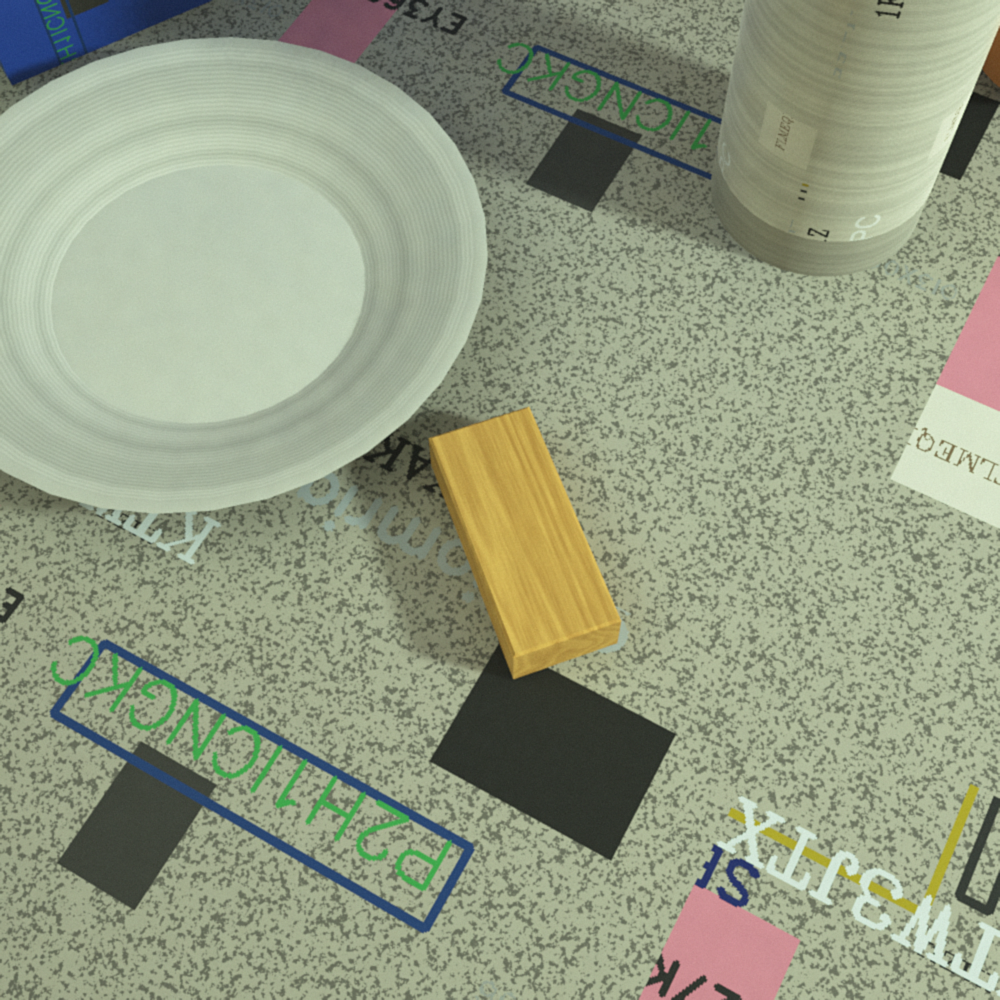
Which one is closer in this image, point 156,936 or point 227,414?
point 156,936

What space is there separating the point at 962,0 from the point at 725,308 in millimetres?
100

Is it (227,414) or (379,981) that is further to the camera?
(227,414)

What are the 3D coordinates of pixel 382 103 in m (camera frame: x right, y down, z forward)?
(-0.031, -0.106, 0.369)

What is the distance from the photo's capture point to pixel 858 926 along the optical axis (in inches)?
11.36

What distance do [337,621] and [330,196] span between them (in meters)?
0.12

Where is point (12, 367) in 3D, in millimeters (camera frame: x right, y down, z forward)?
(-120, -33, 340)

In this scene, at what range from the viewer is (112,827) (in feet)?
0.98

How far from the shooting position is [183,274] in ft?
1.18

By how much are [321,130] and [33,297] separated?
0.09m

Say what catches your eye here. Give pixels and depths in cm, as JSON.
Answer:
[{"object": "block", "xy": [523, 542], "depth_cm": 31.3}]

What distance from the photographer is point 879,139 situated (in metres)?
0.32

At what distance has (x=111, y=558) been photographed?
32.8 cm

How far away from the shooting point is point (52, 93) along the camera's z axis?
37.0 centimetres

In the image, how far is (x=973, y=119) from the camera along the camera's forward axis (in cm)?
38.7

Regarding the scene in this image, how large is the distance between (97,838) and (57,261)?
0.501 ft

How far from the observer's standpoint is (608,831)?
0.30m

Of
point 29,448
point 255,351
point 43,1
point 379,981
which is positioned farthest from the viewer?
point 43,1
